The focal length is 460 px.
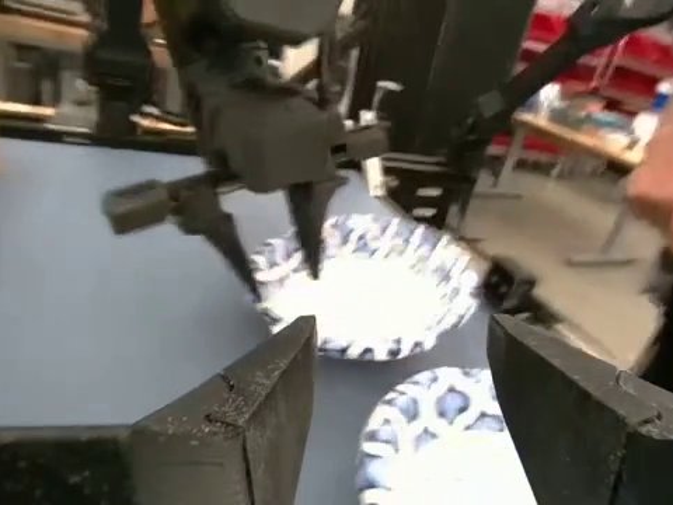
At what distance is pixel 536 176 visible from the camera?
17.219 ft

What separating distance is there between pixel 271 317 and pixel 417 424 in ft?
0.439

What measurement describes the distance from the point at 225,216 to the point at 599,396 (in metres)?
0.251

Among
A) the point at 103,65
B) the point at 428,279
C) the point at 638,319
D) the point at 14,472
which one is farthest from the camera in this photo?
the point at 638,319

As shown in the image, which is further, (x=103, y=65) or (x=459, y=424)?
(x=103, y=65)

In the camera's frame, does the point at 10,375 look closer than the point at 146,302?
Yes

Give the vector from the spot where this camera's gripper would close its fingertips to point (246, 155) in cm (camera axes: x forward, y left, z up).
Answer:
(14.3, 6.5, 7.3)

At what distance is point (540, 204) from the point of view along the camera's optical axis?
14.415 ft

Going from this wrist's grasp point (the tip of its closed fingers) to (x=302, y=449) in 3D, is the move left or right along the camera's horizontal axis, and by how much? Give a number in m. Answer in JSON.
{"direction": "left", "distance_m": 0.023}

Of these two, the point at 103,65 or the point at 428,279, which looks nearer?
the point at 428,279

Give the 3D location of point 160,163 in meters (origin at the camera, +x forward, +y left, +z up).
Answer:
(0.633, 0.239, 0.121)

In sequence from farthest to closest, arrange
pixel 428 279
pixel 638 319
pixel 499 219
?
pixel 499 219, pixel 638 319, pixel 428 279

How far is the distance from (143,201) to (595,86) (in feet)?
19.168

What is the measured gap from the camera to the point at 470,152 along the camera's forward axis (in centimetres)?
90.7

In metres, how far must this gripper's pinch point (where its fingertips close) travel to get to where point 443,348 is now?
0.307

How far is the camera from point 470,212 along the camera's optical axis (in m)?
3.717

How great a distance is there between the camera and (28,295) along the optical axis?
34.6cm

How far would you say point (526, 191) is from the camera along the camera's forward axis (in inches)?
185.11

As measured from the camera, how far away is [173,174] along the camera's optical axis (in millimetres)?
608

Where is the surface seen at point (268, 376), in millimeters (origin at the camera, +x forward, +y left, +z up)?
(72, 11, -20)

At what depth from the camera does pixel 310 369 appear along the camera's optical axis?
94 millimetres

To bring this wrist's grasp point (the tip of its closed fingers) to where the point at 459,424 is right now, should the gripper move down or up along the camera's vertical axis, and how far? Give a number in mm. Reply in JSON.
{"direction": "down", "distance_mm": 91}

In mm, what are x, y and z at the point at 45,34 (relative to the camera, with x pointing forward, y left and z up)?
(1718, 1064, 799)

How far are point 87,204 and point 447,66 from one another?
328.2cm

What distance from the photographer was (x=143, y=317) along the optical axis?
350mm

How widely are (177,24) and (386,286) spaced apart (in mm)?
261

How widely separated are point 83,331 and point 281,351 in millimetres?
295
